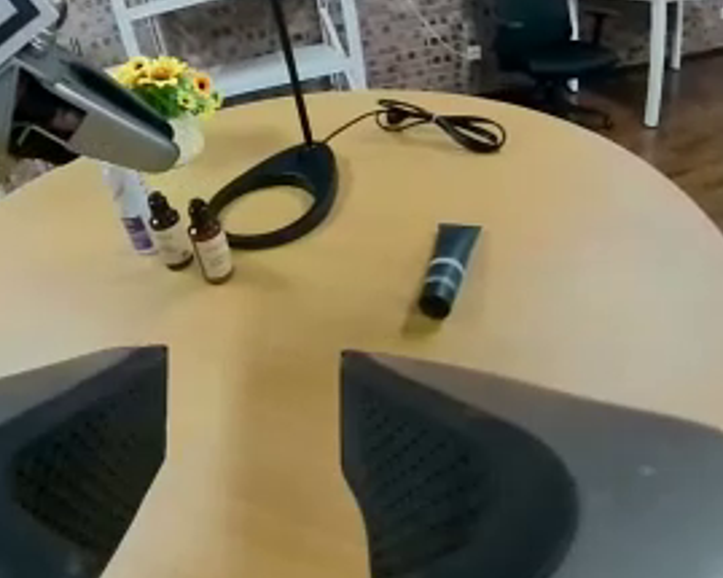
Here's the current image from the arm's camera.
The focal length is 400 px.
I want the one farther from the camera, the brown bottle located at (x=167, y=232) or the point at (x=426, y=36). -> point at (x=426, y=36)
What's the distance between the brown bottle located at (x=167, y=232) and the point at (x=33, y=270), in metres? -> 0.21
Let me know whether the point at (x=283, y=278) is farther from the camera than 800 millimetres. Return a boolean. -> False
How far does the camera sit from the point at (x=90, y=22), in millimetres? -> 1629
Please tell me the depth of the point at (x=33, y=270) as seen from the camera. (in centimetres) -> 40
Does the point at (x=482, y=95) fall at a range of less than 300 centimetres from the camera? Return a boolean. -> True
